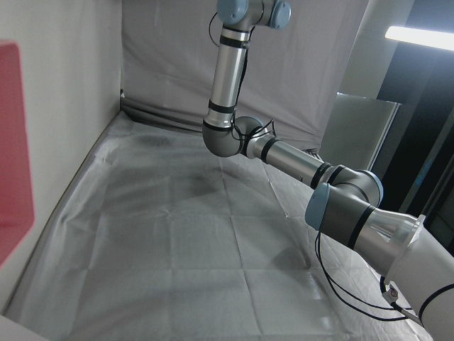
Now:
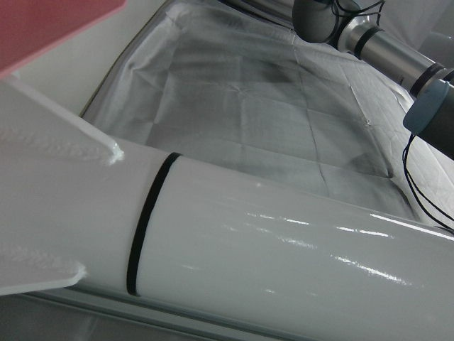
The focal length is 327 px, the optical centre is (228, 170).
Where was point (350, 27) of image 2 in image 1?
[253, 140]
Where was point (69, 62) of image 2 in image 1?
hidden
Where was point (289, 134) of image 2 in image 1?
[215, 247]
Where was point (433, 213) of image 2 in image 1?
[346, 298]
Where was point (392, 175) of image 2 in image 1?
[310, 266]
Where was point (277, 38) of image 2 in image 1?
[202, 147]
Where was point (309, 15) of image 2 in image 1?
[216, 140]
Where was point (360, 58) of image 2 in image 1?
[267, 163]
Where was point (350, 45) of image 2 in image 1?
[256, 153]
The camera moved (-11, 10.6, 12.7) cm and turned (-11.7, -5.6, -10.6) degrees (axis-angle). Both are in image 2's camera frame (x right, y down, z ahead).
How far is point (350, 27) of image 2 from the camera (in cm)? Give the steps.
In image 1: (253, 140)
Lens distortion: small
Corrected for the turn = (253, 140) rotated by (11.7, 5.6, 10.6) degrees = (299, 78)
Disparity in x = 299 - 350 = -51 px
Pixels from centre = 299 - 228 = 71 px
Depth = (focal length · move right - pixels from centre · move ahead) / disparity = (327 · (-11) - 71 · 12.7) / (-51) = (-3597 - 901.7) / (-51) = -4498.7 / (-51) = 88.2 cm
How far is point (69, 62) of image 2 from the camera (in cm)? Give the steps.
In image 1: hidden, so can't triangulate
Depth ≈ 48.8 cm
